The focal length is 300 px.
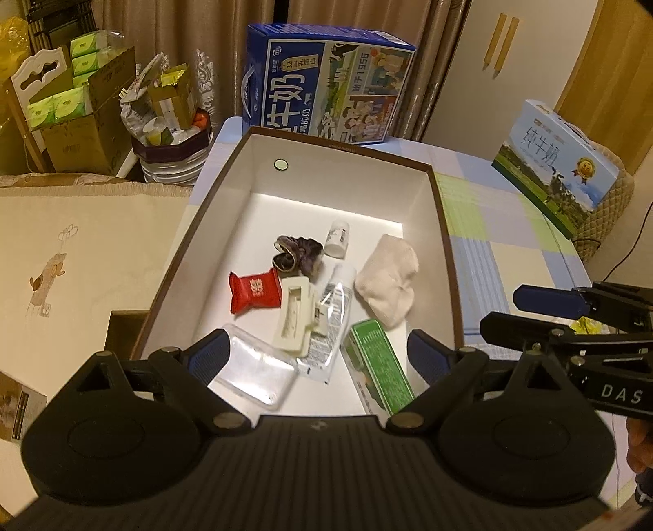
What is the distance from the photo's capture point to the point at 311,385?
297mm

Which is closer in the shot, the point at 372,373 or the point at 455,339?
the point at 455,339

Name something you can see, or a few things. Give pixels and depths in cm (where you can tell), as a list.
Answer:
- box (443, 245): 29.6 cm
- carton (378, 368): 26.1 cm
- pale cupboard door (510, 74): 70.0 cm
- sock (388, 278): 32.8 cm
- wooden door (608, 74)

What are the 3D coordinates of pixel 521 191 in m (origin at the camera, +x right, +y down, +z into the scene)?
(0.487, -0.162, 0.604)

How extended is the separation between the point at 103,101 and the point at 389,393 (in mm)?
1096

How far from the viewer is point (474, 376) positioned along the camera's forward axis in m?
0.072

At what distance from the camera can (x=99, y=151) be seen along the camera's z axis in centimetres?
77.7

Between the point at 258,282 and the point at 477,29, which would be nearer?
the point at 258,282

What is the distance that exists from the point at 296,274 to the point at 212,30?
4.584 ft

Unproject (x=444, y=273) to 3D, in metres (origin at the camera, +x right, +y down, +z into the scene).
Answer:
(0.122, 0.014, 0.280)

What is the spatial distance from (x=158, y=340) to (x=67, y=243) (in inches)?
29.26

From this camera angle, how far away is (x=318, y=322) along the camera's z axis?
0.317m

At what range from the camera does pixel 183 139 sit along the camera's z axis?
2.916 feet

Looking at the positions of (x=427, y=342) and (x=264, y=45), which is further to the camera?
(x=264, y=45)

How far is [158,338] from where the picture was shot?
8.33 inches

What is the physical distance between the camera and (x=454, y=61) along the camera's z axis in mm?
1079

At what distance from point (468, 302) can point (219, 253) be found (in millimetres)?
342

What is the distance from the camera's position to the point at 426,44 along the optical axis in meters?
1.046
